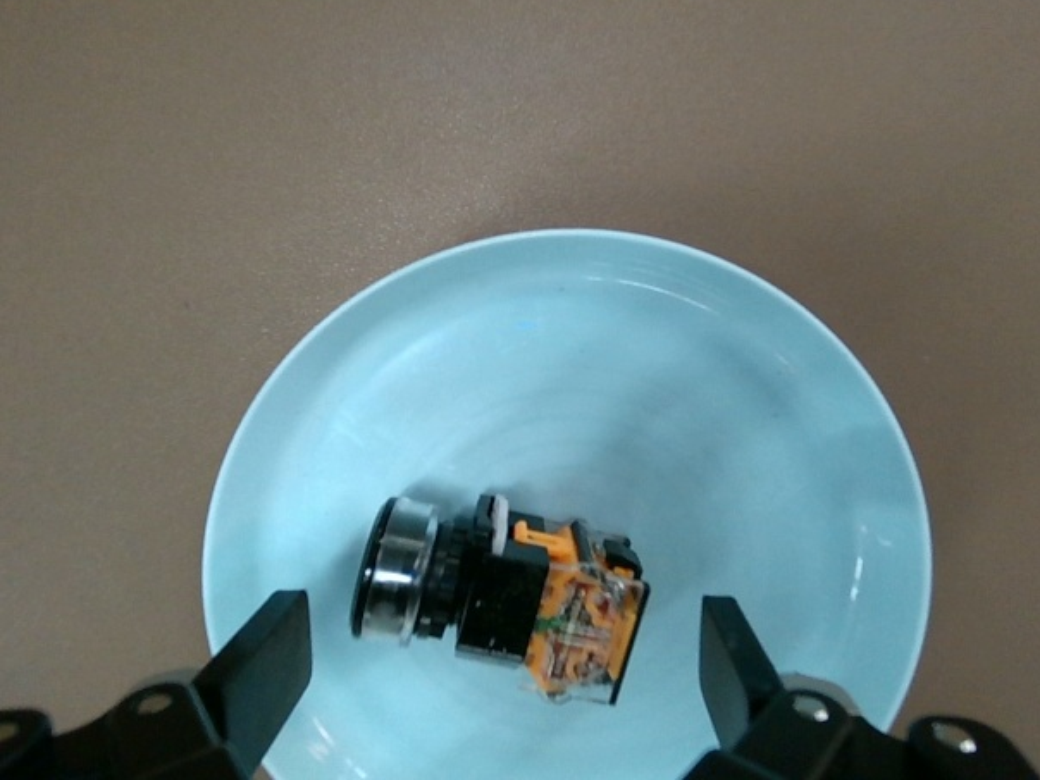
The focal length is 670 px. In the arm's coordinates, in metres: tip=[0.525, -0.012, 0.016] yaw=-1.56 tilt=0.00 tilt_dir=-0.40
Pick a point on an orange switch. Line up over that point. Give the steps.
Orange switch: at (500, 601)
Going straight down, the gripper lands at: (511, 611)
Error right in the picture ≈ -0.002 m
Error up in the picture ≈ 0.006 m
Picture right, in the arm's axes = (cos(yaw), sin(yaw)) = (cos(-1.56), sin(-1.56)) = (0.011, -1.000)
Picture up, in the arm's axes = (-sin(yaw), cos(yaw)) = (1.000, 0.011)
Move = error right · picture right + error up · picture up = -0.002 · (0.011, -1.000) + 0.006 · (1.000, 0.011) = (0.006, 0.002) m
Goal = tip + move = (0.525, -0.012) + (0.006, 0.002) = (0.531, -0.010) m
Length of the move = √(0.006² + 0.002²) = 0.006 m
Lined up before moving (within 0.02 m)? 0.006 < 0.02, so yes
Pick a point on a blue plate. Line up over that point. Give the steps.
Blue plate: at (691, 369)
Going straight down, the gripper lands at: (511, 611)
Error right in the picture ≈ 0.049 m
Error up in the picture ≈ 0.057 m
Picture right, in the arm's axes = (cos(yaw), sin(yaw)) = (cos(-1.56), sin(-1.56)) = (0.011, -1.000)
Picture up, in the arm's axes = (-sin(yaw), cos(yaw)) = (1.000, 0.011)
Move = error right · picture right + error up · picture up = 0.049 · (0.011, -1.000) + 0.057 · (1.000, 0.011) = (0.058, -0.048) m
Goal = tip + move = (0.525, -0.012) + (0.058, -0.048) = (0.583, -0.060) m
Length of the move = √(0.058² + (-0.048)²) = 0.075 m
Lined up before moving (within 0.02 m)? 0.075 ≥ 0.02, so no
